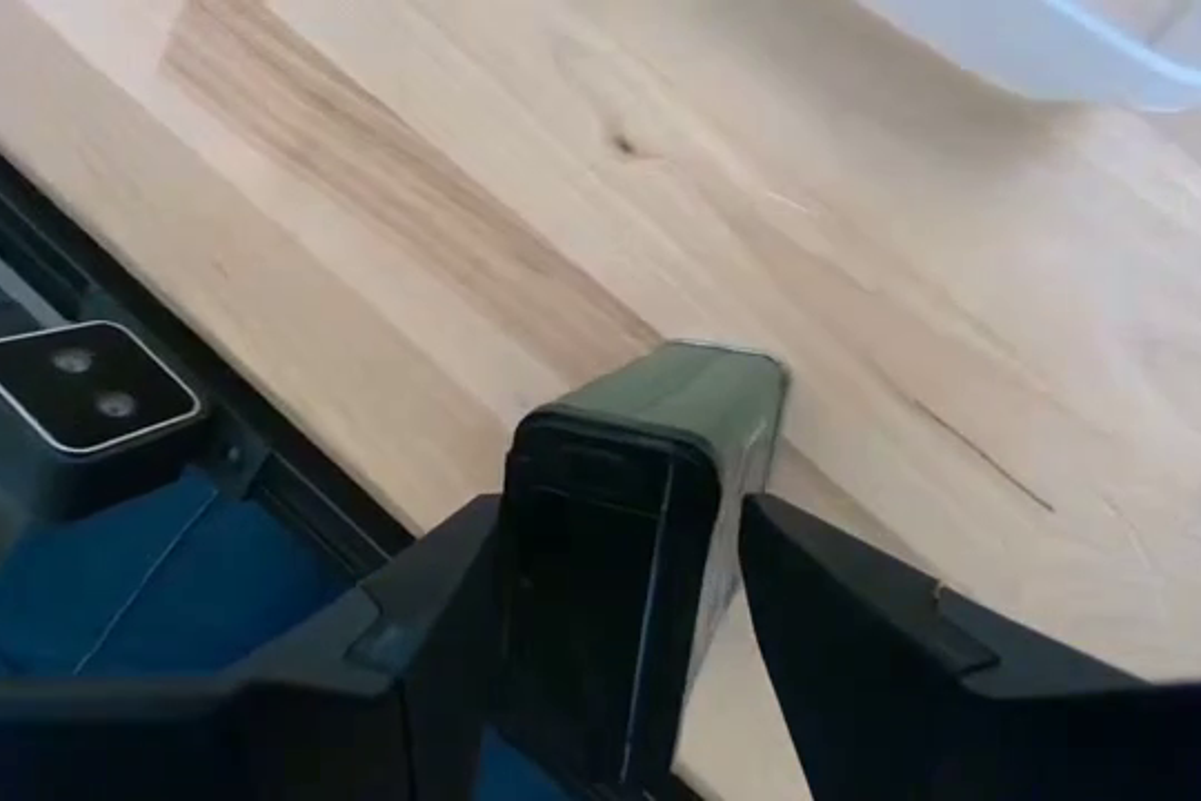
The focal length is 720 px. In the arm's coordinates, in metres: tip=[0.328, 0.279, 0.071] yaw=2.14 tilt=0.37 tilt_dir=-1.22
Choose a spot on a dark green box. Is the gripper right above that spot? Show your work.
Dark green box: pixel (637, 535)
Going straight down, the gripper lands at: (637, 524)
Gap right in the picture ~ 0.002 m
Gap up in the picture ~ 0.001 m
Picture right, in the arm's axes = (cos(yaw), sin(yaw)) = (cos(2.14), sin(2.14)) = (-0.539, 0.842)
Picture up, in the arm's axes = (-sin(yaw), cos(yaw)) = (-0.842, -0.539)
Move = gap right * picture right + gap up * picture up = 0.002 * (-0.539, 0.842) + 0.001 * (-0.842, -0.539) = (-0.002, 0.001) m
Target = tip + move = (0.328, 0.279) + (-0.002, 0.001) = (0.326, 0.280) m
Distance to move = sqrt((-0.002)**2 + 0.001**2) = 0.002 m
Lined up (within 0.02 m)? 0.002 < 0.02, so yes
